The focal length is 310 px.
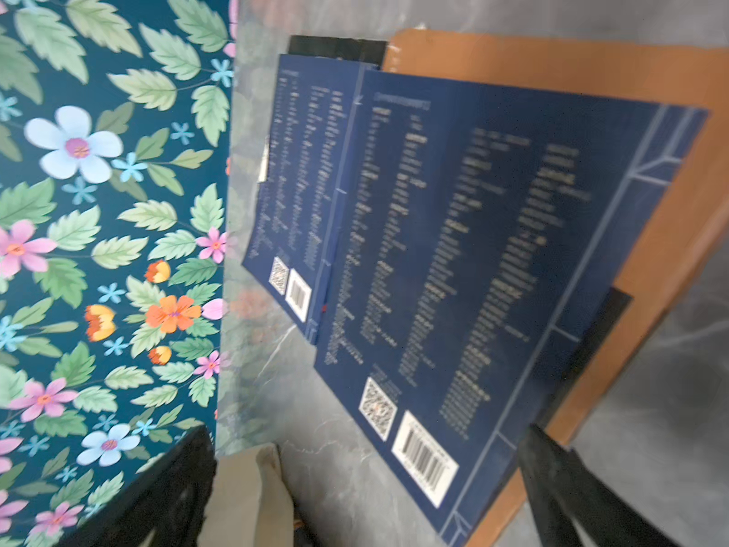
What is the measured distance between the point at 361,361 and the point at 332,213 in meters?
0.092

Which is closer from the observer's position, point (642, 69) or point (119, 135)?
point (642, 69)

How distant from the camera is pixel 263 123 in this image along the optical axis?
0.347 m

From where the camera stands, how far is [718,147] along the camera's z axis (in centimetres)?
8.4

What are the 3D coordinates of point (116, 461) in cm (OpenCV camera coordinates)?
(-47.8, 33.5, 58.1)

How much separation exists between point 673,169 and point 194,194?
543mm

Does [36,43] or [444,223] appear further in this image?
[36,43]

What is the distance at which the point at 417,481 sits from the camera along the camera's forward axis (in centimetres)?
16.0

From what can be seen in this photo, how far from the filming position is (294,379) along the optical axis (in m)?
0.329

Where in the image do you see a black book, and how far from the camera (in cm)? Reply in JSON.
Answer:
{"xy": [337, 46], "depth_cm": 20.3}

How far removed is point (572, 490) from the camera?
0.071 m

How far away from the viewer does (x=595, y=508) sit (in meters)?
0.066

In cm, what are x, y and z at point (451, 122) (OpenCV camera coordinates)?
(3.7, -6.1, 13.2)

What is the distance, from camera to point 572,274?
0.105 metres

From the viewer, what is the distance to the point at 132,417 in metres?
0.566

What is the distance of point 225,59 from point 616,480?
0.571 m

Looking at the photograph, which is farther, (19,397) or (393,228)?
(19,397)

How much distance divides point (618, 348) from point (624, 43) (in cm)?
9.6
